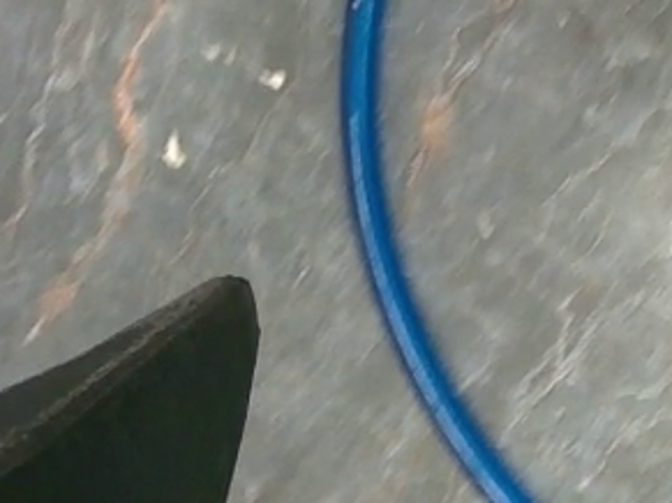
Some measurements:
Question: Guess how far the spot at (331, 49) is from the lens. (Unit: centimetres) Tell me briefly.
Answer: The spot at (331, 49) has a depth from the camera of 32.8 cm.

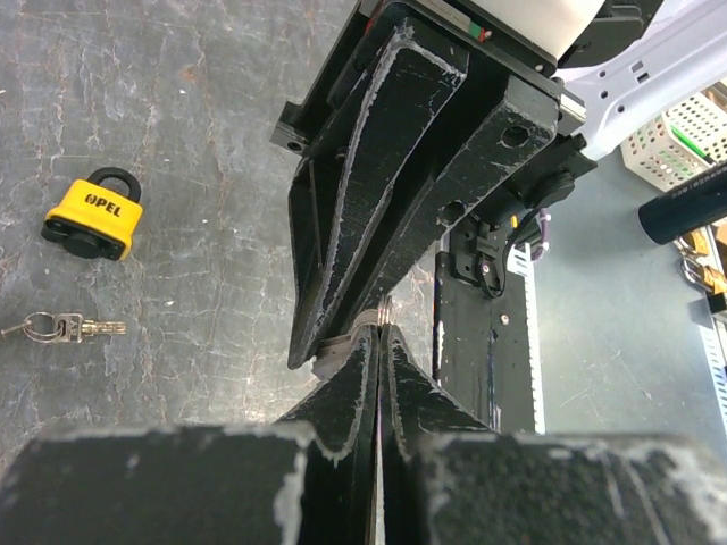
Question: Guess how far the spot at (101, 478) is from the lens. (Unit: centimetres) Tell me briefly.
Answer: The spot at (101, 478) has a depth from the camera of 3.2 cm.

